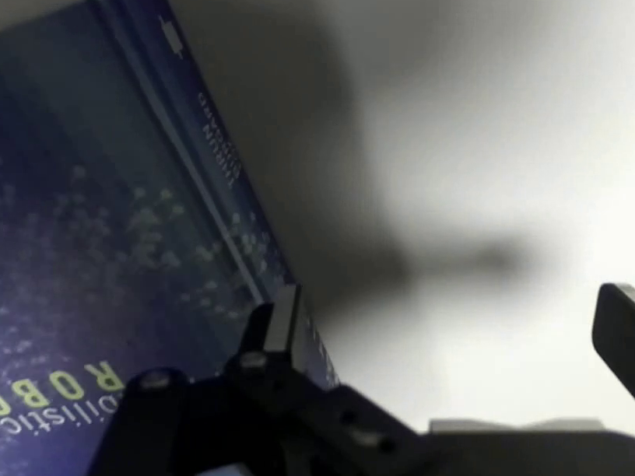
- Work out how far the blue book at pixel <48, 220> is from the camera's viewpoint.
- 173 mm from the camera.
- Now find how far the blue book at pixel <48, 220> is from the point at <337, 67>.
- I'd say 105 mm.
- Which is closer: the point at <273, 376>, the point at <510, 171>?
- The point at <273, 376>, I think.
- What's the distance to the point at <227, 22> from the camera position?
- About 172 mm.
- Estimate the camera's range to the point at <337, 67>.
- Depth: 176 mm.
- How far does the camera sit from the point at <316, 68>?
- Somewhere near 177 mm.
- Find the distance between the point at <163, 254> and the point at <227, 22>.
- Somewhere around 77 mm.
- What's the distance between the point at <316, 68> and the point at <510, 171>?
- It comes to 78 mm.
